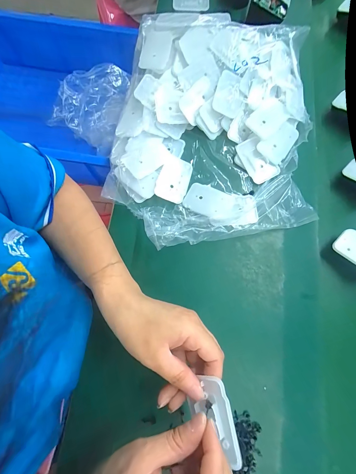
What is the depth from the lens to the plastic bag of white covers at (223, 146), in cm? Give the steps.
Edges: (209, 13), (209, 240)
Physical size across the line of sight ≈ 34.1 cm
Size in the image = 240 - 13 = 227 px
Focal length ≈ 230 px
Distance = focal length * physical size / size in the image = 230 * 34.1 / 227 = 34.6 cm
